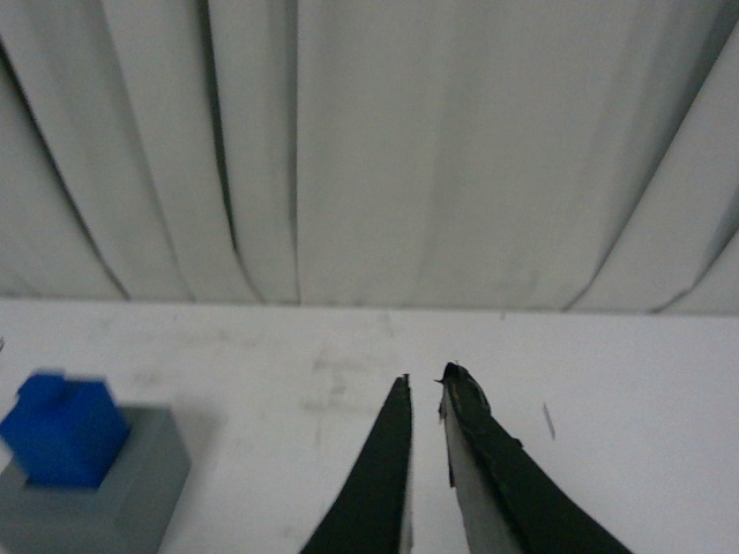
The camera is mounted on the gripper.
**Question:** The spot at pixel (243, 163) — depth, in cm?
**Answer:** 42.2 cm

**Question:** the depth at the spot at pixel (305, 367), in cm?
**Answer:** 49.1 cm

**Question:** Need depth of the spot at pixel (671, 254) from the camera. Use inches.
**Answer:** 19.3 in

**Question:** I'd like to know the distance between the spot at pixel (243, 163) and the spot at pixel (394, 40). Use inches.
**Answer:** 6.7 in

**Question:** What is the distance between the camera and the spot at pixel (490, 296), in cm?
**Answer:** 55.1 cm

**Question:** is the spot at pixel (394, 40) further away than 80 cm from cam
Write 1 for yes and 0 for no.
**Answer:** 0

